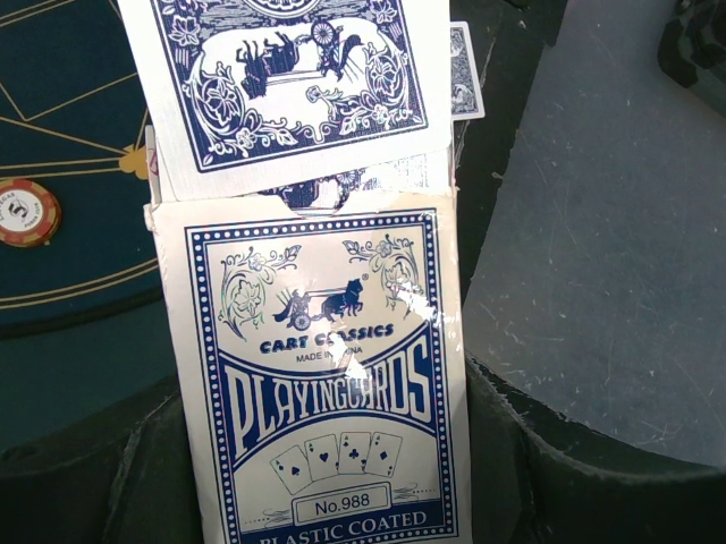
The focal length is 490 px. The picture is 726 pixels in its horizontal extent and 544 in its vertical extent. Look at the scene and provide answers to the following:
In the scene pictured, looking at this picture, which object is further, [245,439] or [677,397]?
[677,397]

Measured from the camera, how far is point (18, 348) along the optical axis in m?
0.307

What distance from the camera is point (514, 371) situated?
0.425 metres

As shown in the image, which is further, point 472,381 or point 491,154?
point 491,154

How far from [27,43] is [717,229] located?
64.3cm

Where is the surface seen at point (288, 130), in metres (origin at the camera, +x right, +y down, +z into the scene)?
(-0.015, -0.029, 0.101)

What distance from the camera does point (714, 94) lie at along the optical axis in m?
0.503

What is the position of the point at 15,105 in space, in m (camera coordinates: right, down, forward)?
(-0.224, -0.107, 0.313)

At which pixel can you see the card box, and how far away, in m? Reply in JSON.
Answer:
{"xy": [322, 385], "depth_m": 0.105}

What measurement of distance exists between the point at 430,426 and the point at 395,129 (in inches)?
2.69

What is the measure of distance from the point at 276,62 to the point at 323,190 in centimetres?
2.8

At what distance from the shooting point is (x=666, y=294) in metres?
0.488

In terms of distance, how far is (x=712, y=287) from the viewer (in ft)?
1.674

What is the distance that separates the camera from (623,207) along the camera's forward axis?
47.7 cm

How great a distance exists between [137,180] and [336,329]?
28.3 centimetres

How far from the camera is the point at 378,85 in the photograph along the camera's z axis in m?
0.106

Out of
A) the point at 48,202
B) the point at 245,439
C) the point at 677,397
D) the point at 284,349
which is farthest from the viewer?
the point at 677,397

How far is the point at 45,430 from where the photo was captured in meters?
0.310
